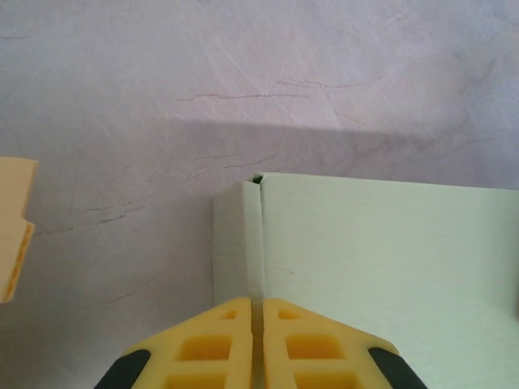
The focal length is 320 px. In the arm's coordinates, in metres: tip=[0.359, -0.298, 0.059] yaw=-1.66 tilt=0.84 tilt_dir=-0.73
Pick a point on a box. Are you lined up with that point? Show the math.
Box: at (408, 262)
Spot straight below the gripper: (201, 300)
Gap right in the image ≈ 0.069 m
Gap up in the image ≈ 0.013 m
Image right, in the arm's axes = (cos(yaw), sin(yaw)) = (cos(-1.66), sin(-1.66)) = (-0.089, -0.996)
Image up, in the arm's axes = (-sin(yaw), cos(yaw)) = (0.996, -0.089)
Move = gap right · image right + gap up · image up = 0.069 · (-0.089, -0.996) + 0.013 · (0.996, -0.089) = (0.007, -0.070) m
Goal = tip + move = (0.359, -0.298) + (0.007, -0.070) = (0.366, -0.368) m
Length of the move = √(0.007² + (-0.070)²) = 0.070 m
Lined up (within 0.02 m)? 0.070 ≥ 0.02, so no
